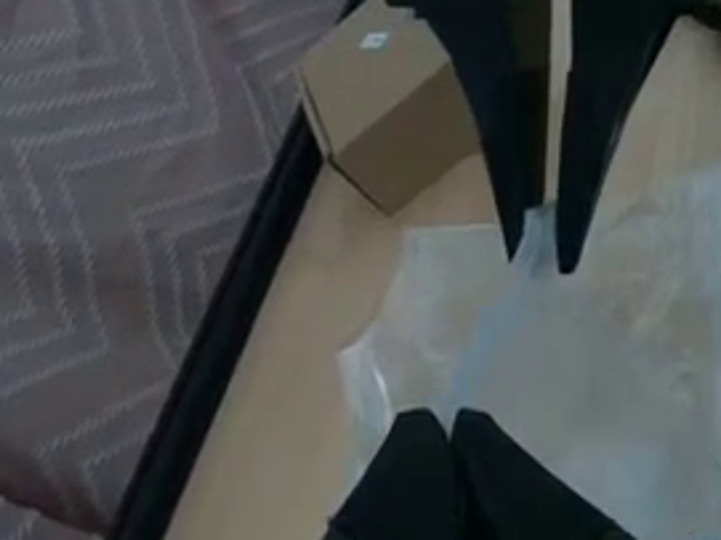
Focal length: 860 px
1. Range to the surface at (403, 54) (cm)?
From where the picture was taken, the surface at (403, 54) is about 42.8 centimeters away.
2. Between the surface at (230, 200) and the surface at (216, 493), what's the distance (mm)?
As the crow flies, the surface at (230, 200) to the surface at (216, 493) is 853 millimeters.
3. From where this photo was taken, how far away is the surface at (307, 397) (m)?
The surface at (307, 397) lies at roughly 0.415 meters from the camera.
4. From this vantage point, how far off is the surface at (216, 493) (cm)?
From the lens, the surface at (216, 493) is about 41.7 centimeters away.
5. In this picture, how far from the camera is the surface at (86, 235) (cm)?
From the lens, the surface at (86, 235) is about 107.9 centimeters away.
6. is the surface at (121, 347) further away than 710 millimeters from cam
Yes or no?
yes
